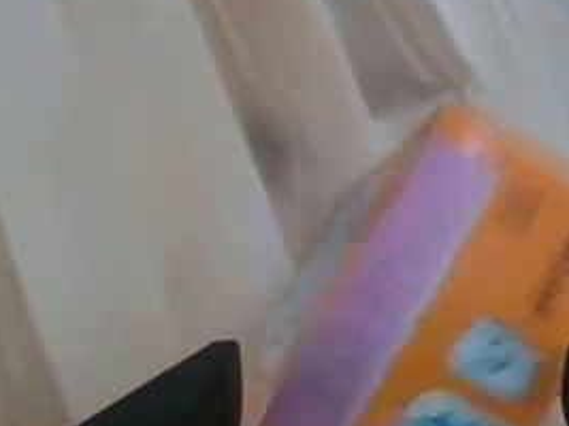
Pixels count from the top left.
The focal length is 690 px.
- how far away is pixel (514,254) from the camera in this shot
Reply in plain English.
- Maybe 111 millimetres.
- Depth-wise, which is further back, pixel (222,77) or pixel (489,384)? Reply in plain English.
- Pixel (222,77) lies farther out.
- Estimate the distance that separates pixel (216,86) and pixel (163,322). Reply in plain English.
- I get 81 millimetres.
